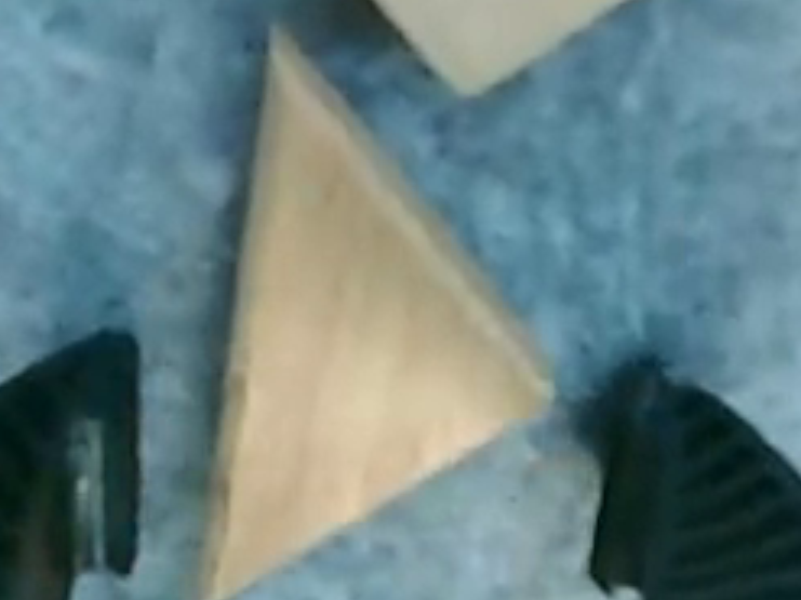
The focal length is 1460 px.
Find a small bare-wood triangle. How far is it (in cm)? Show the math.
Location: (355, 319)
Edges: (230, 318), (536, 355)
Span in pixels = √((536 - 230)² + (355 - 318)²) = 308 px
True span ≈ 2.3 cm
Distance from the camera = focal length · true span / span in pixels = 1460 · 2.3 / 308 = 10.9 cm
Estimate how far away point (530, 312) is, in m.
0.11
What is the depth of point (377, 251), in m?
0.11
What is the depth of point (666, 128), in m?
0.11
